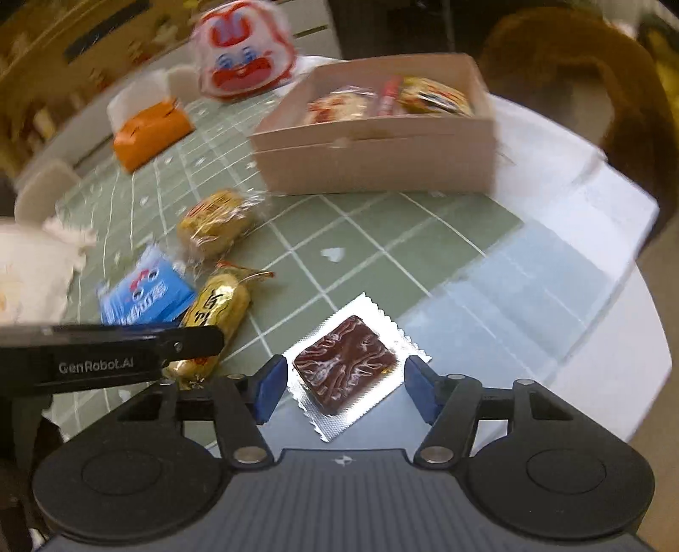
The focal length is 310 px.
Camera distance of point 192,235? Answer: 9.1 in
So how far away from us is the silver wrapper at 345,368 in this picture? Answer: 6.9 in
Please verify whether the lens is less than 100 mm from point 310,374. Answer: nope
